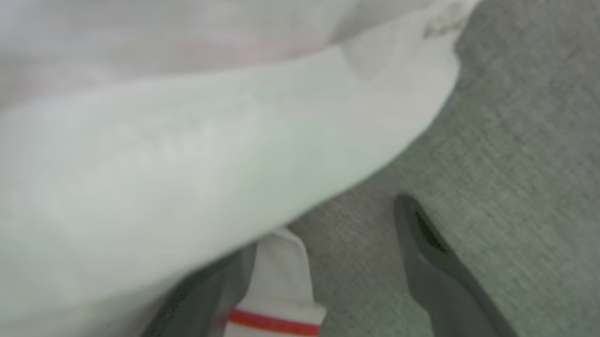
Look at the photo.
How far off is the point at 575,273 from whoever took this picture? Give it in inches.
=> 3.2 in
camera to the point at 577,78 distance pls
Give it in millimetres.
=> 75 mm
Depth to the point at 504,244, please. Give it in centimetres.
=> 8.2 cm
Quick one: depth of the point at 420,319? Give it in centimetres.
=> 8.7 cm
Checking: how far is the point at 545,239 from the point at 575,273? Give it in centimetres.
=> 1.4 cm
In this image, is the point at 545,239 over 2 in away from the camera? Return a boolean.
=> True
